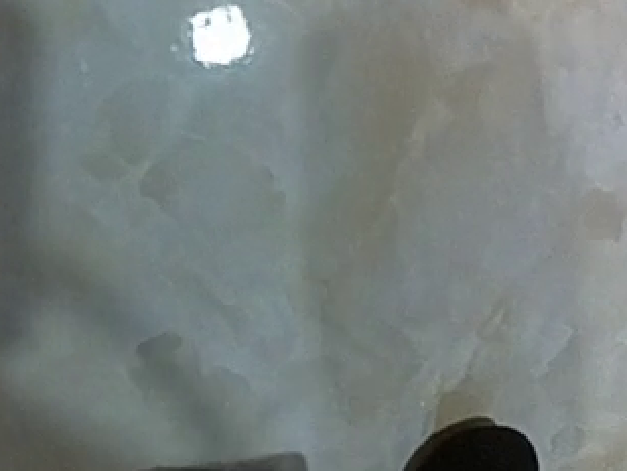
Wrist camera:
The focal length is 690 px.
A string stretched from point column 362, row 181 to point column 183, row 153 would measure three centimetres.
Relative to the camera, point column 329, row 195 sits at a depth of ten centimetres.
From the camera's viewpoint, the closer of point column 623, row 122 and point column 35, row 139 is point column 35, row 139.
Point column 362, row 181 lies at roughly ten centimetres from the camera.
Point column 183, row 153 is at a depth of nine centimetres.
The camera is separated from point column 416, row 319 by eleven centimetres.
